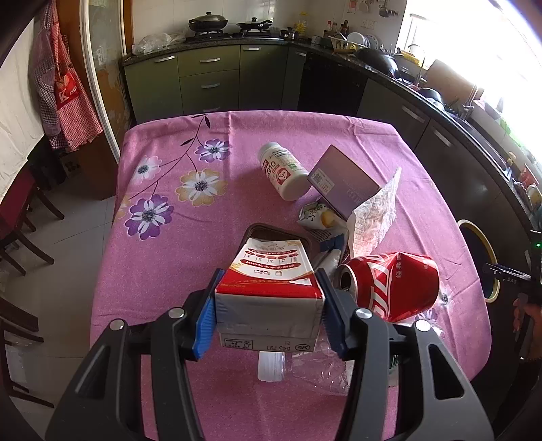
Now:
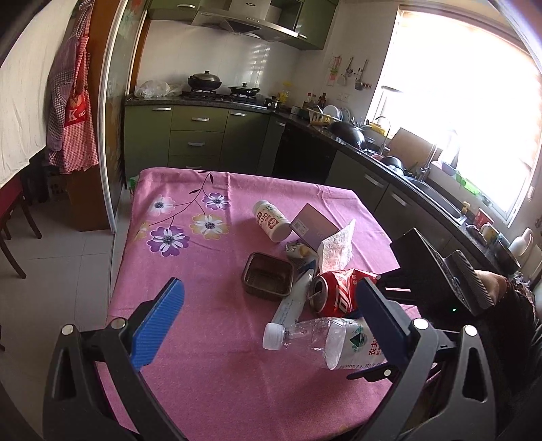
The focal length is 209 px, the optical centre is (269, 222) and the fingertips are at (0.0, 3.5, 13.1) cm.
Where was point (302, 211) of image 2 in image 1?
[324, 157]
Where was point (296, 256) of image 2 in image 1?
[316, 227]
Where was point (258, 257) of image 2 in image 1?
[259, 232]
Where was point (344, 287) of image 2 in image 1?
[381, 286]
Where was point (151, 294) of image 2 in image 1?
[127, 293]
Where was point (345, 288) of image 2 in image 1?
[383, 287]
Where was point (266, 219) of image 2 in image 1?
[274, 170]
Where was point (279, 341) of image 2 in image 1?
[279, 373]
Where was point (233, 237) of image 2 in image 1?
[231, 200]
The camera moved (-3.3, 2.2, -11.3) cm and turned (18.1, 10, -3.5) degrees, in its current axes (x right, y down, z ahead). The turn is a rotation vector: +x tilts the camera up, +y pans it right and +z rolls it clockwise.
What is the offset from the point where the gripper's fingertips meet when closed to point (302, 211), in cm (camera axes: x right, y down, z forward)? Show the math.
Same point in image 1: (324, 157)
Lens distortion: too large to triangulate
Estimated depth ≈ 36.0 cm
Right of the camera = (x - centre x) · depth / focal length = (302 - 269) · 36.0 / 209 = 5.7 cm
Down from the camera = (y - centre y) · depth / focal length = (211 - 222) · 36.0 / 209 = -1.9 cm
From the fingertips = (right, down, depth) - fingertips = (5.7, -1.9, 36.0) - (0.0, 3.5, 13.1) = (5.7, -5.4, 22.9) cm
Is that point where the fingertips would close? no
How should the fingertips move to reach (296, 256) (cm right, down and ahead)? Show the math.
Same point in image 1: (316, 227)
Lens distortion: small
Without the rotation = (316, 227) rotated by (-18.1, -10, 3.5) degrees = (278, 297)
Disparity in y = 297 - 256 = 41 px
Pixels from centre = 297 - 222 = 75 px
Depth = (focal length · move down - pixels from centre · move ahead) / disparity = (209 · 2.2 - 75 · (-11.3)) / 41 = (459.8 - (-847.5)) / 41 = 1307.3 / 41 = 31.9 cm
Right of the camera ≈ 4.3 cm
Down from the camera ≈ 5.3 cm
From the fingertips = (right, down, depth) - fingertips = (4.3, 5.3, 31.9) - (0.0, 3.5, 13.1) = (4.3, 1.8, 18.8) cm
Is that point where the fingertips would close? no
